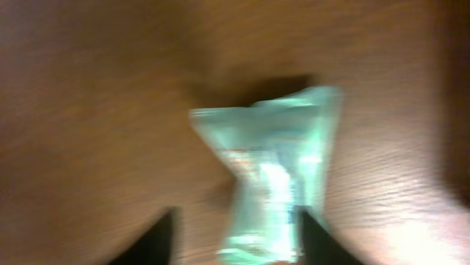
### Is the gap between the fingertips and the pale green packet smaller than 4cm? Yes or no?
no

